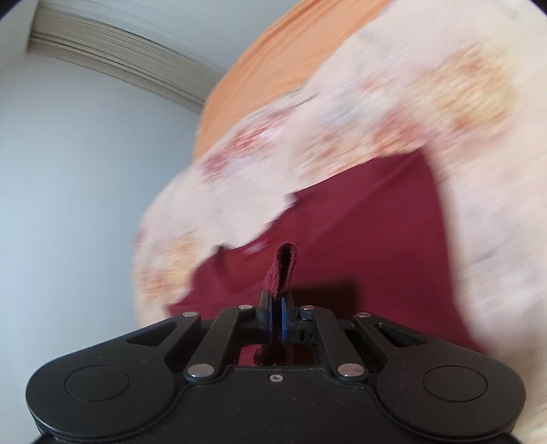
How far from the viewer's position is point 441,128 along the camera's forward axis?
0.19 meters

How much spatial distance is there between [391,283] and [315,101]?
25.6 centimetres

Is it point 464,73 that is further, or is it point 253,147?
point 253,147

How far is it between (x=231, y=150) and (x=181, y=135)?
2002 mm

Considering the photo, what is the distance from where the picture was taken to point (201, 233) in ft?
1.52

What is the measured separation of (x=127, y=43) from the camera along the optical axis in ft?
4.85

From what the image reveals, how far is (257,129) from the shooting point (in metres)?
0.38

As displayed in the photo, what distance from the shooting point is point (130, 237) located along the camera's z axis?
1483 millimetres

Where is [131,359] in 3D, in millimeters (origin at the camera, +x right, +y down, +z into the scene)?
(-39, 33, 55)

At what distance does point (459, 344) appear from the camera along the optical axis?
0.14 m

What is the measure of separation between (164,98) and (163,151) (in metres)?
0.69

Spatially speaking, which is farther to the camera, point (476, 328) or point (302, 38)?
point (302, 38)

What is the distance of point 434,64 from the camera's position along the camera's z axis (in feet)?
0.66

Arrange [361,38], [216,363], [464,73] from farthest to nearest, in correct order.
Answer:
[361,38], [464,73], [216,363]

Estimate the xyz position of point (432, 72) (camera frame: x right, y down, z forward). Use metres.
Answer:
(0.176, -0.183, 0.202)

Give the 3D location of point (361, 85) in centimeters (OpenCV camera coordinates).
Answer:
(10.3, -18.2, 25.8)

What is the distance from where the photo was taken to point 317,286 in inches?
9.53

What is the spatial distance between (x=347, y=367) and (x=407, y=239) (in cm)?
14.9

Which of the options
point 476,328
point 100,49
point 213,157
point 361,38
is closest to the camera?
point 476,328

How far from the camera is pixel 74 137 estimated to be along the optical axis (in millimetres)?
1354

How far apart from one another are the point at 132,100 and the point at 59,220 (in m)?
1.30

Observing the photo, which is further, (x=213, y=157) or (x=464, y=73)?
(x=213, y=157)

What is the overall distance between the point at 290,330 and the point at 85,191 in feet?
5.94
